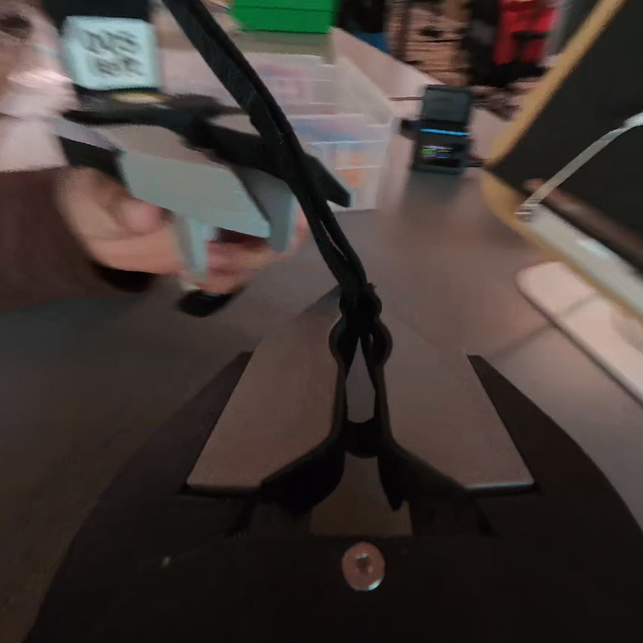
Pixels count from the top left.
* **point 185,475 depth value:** 69 millimetres
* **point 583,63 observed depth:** 225 millimetres
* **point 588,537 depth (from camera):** 52 millimetres
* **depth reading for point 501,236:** 373 millimetres
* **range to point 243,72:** 94 millimetres
